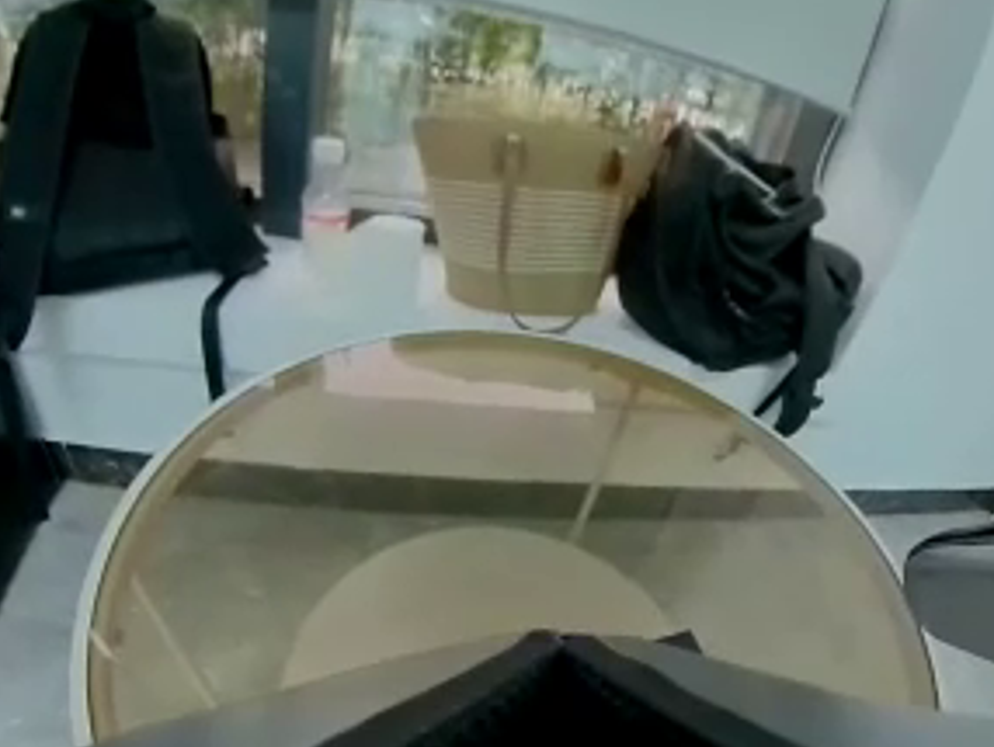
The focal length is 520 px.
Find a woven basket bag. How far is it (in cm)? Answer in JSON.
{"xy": [519, 210], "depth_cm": 64.8}
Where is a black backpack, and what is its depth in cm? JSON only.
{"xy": [112, 158], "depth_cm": 51.5}
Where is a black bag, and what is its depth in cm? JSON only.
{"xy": [728, 269], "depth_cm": 64.3}
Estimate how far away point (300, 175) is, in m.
0.720
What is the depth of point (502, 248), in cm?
66.7
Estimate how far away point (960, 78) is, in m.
0.585
